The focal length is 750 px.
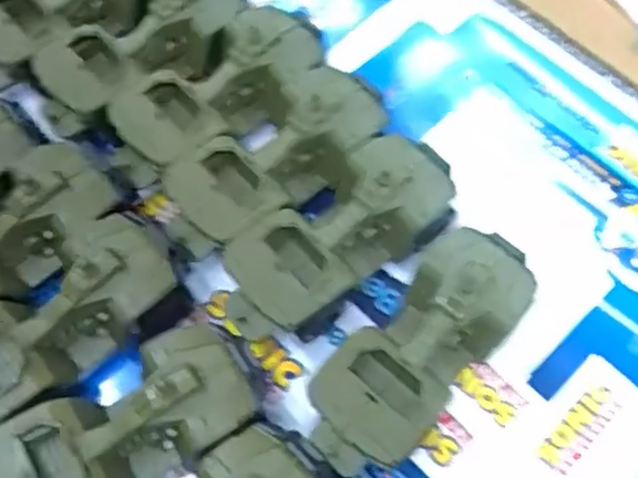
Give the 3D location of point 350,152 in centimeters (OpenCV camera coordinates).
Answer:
(2.4, -6.5, 55.8)

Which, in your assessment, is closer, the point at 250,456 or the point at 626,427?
the point at 250,456

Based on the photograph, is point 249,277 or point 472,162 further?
point 472,162

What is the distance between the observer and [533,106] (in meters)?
0.647

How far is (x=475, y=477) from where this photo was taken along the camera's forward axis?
524 mm

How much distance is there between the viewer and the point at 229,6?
635 millimetres

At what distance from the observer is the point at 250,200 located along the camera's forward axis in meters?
0.543

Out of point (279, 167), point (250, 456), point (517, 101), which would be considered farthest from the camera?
point (517, 101)

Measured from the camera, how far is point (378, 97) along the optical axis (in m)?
0.599

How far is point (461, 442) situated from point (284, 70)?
1.007 feet

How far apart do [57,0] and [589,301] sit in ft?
1.654

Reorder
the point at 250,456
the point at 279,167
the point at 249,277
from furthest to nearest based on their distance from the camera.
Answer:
the point at 279,167 > the point at 249,277 > the point at 250,456

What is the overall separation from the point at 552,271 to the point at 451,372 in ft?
0.405

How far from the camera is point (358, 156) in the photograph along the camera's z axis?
1.824 feet

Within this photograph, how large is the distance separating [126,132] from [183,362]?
0.634 ft

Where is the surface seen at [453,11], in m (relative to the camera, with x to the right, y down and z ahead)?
(0.126, -0.214, 0.700)

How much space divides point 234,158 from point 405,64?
0.651 feet

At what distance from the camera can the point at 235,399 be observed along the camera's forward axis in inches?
19.29

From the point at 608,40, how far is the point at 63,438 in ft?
1.856

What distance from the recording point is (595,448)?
527 millimetres

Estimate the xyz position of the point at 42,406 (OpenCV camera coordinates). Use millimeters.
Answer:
(-176, 107, 486)

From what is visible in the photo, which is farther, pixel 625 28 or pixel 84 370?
pixel 625 28

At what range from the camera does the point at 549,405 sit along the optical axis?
1.777 ft
